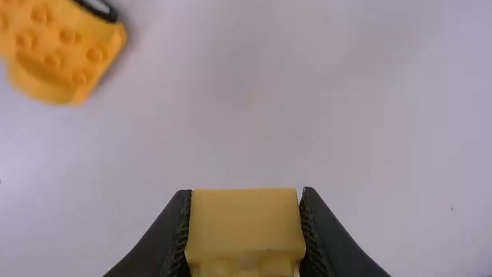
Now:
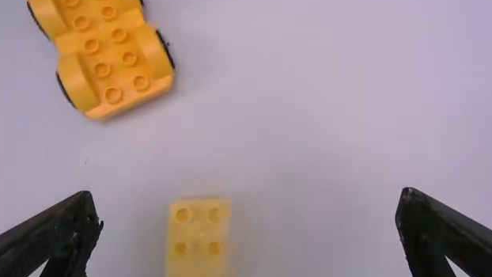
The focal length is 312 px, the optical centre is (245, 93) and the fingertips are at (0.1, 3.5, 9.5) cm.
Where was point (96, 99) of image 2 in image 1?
[69, 90]
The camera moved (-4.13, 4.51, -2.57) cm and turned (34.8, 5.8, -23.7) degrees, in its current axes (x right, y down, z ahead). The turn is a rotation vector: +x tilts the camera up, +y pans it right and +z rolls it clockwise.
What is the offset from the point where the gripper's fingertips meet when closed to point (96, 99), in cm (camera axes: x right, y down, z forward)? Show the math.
In image 1: (69, 90)
Lens distortion: small
Without the rotation = (69, 90) rotated by (-34.8, -5.8, 23.7) degrees = (-24, 203)
Parallax in x = -24 - 96 = -120 px
Pixels from centre = -24 - 245 = -269 px
Depth = (focal length * move right - pixels from centre * move ahead) / parallax = (312 * (-4.13) - (-269) * (-2.57)) / (-120) = (-1288.56 - 691.33) / (-120) = -1979.89 / (-120) = 16.5 cm
Right of the camera = (x - centre x) * depth / focal length = (96 - 245) * 16.5 / 312 = -7.9 cm
Down from the camera = (y - centre y) * depth / focal length = (99 - 93) * 16.5 / 312 = 0.3 cm
From the fingertips = (right, down, depth) - fingertips = (-7.9, 0.3, 16.5) - (0.1, 3.5, 9.5) = (-8.0, -3.2, 7.0) cm
Between the fingers? no
